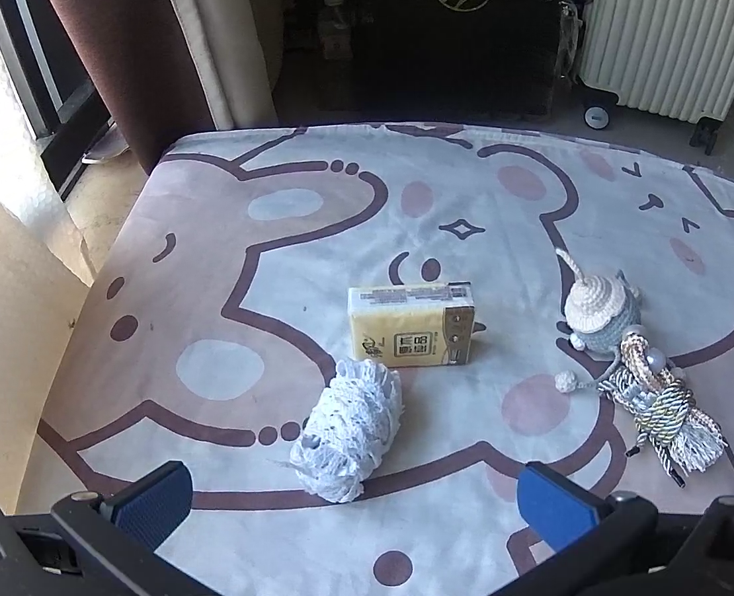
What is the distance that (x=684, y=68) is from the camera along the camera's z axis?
71.4cm

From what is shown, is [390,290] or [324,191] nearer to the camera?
[390,290]

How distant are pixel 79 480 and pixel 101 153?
47.5 cm

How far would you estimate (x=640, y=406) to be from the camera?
0.878 ft

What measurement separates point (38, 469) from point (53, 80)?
482 mm

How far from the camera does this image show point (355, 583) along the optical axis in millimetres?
232

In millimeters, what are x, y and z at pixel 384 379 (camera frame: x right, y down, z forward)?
(10, 45, 272)

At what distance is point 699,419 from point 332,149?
0.386 m

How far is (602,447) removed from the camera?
276 millimetres

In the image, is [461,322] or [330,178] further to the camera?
[330,178]

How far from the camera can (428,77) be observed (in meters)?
0.743

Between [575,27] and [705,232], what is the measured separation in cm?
49.5

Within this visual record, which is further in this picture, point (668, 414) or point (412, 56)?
point (412, 56)

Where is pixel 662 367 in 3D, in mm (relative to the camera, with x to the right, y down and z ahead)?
(184, 38, 265)

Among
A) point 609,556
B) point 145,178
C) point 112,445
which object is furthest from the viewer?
point 145,178

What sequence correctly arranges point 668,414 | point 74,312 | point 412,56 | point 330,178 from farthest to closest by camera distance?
point 412,56
point 330,178
point 74,312
point 668,414

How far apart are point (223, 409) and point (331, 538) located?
109 millimetres

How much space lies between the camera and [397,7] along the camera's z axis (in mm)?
668

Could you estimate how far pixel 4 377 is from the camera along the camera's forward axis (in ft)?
0.923

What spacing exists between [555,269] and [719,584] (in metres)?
0.340

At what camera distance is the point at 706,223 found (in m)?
0.424

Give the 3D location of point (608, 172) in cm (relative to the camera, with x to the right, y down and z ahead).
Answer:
(24.6, -13.4, 45.4)

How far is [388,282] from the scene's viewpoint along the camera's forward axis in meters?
0.363
